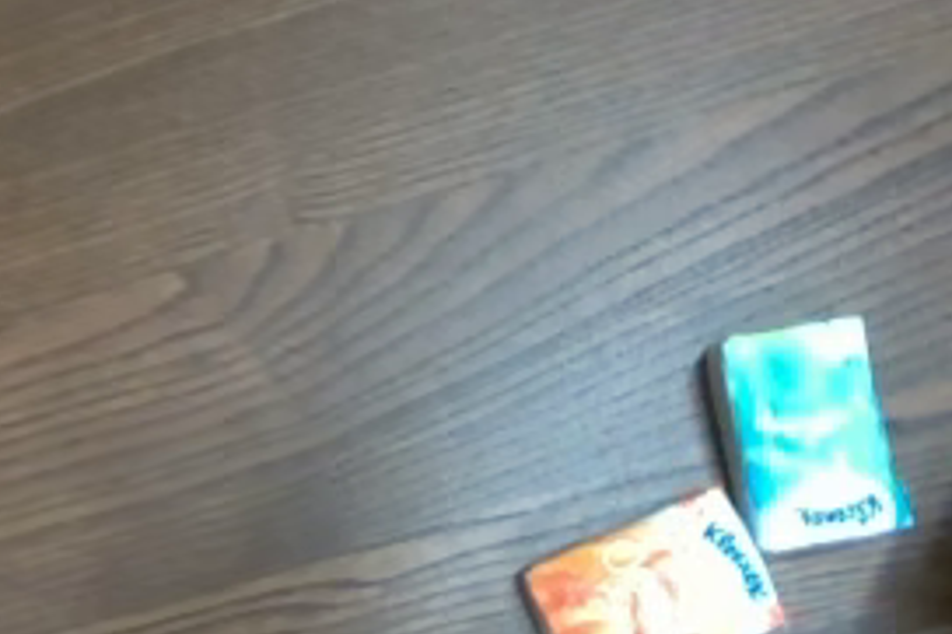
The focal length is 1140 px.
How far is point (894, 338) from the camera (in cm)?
41.2
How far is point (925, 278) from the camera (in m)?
0.41
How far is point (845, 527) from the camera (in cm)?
37.4
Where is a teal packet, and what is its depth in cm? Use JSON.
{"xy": [792, 376], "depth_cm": 38.4}
